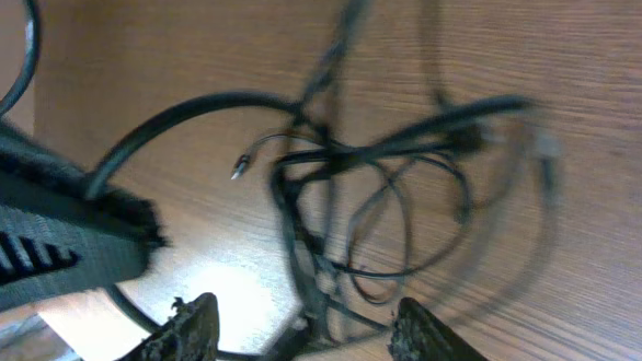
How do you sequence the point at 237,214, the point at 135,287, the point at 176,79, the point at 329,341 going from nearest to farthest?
the point at 329,341 → the point at 237,214 → the point at 176,79 → the point at 135,287

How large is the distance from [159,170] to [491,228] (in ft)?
1.410

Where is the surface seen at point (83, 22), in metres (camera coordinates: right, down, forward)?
(-0.406, -0.271, 0.592)

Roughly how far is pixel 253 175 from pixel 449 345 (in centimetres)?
36.0

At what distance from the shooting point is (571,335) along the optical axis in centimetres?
25.9

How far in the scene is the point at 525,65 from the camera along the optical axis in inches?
10.46

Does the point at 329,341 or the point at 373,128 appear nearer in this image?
the point at 373,128

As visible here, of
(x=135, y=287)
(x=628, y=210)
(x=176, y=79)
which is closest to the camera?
(x=628, y=210)

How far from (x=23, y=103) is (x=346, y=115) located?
72.5 cm

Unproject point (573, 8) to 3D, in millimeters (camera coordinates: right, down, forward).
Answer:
(174, -119, 249)

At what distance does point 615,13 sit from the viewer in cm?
23.8

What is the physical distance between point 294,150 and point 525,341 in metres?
0.264

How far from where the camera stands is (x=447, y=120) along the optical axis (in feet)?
0.970

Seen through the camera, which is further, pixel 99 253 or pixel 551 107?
pixel 551 107

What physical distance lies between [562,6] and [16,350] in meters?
2.792

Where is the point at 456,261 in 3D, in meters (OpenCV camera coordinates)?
(0.112, 0.068, 0.298)

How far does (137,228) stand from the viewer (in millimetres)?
85

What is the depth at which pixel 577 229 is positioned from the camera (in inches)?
10.01

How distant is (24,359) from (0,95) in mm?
2126

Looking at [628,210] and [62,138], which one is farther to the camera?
[62,138]

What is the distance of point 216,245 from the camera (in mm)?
449

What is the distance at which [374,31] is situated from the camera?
0.325m

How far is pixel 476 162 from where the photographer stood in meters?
0.287
